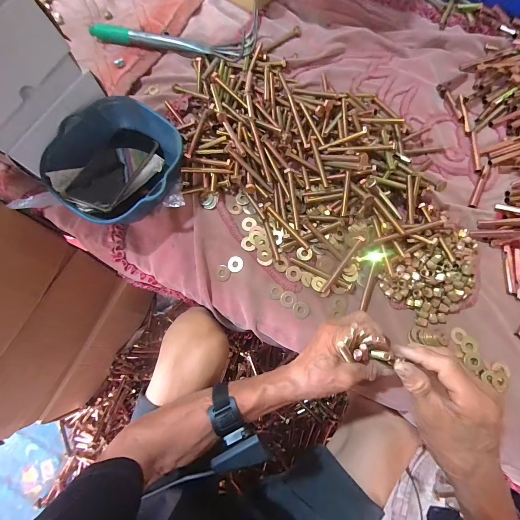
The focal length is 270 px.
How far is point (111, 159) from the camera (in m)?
0.400
